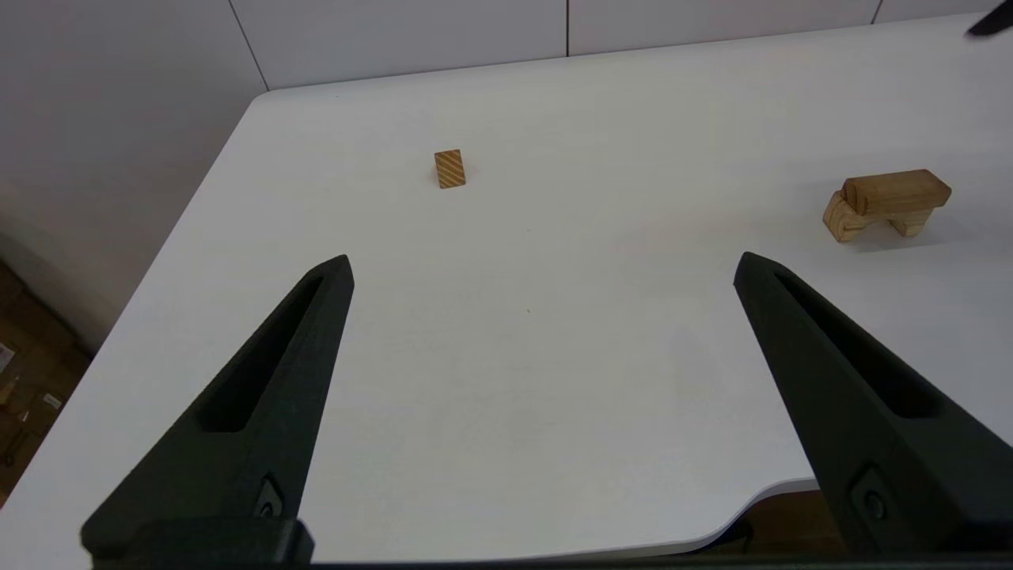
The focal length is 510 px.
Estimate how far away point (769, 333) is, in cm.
11.0
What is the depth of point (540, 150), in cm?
51.8
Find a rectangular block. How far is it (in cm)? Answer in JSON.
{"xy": [898, 192], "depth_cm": 36.3}
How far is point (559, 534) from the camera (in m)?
0.27
